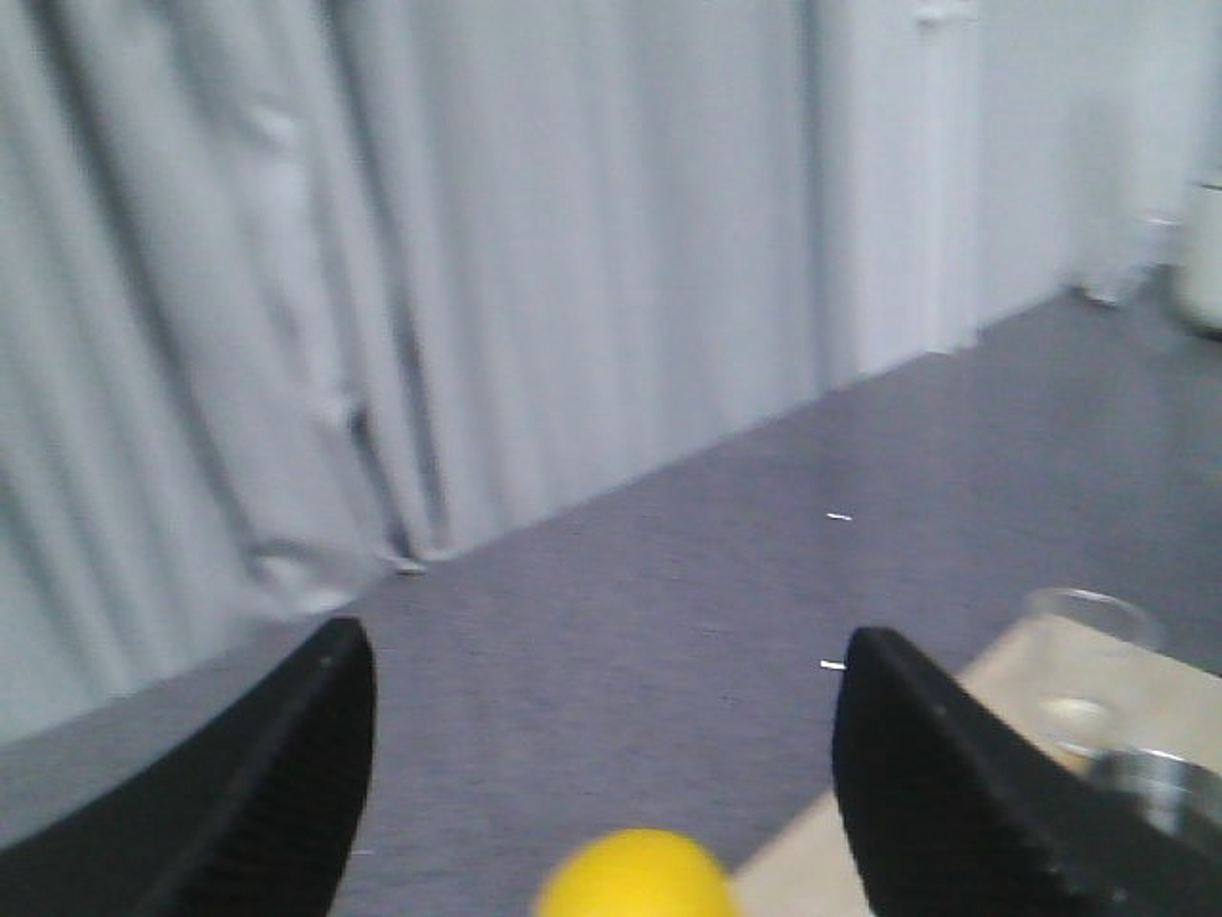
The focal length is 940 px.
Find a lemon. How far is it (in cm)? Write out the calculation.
Position in the image: (634, 877)
Opposite edges: (556, 873), (724, 873)
Span in the image = 724 - 556 = 168 px
Actual span: about 6.0 cm
Depth = focal length * actual span / span in the image = 940 * 6.0 / 168 = 33.6 cm
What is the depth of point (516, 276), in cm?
68.5
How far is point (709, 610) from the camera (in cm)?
59.9
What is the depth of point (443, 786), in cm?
46.8
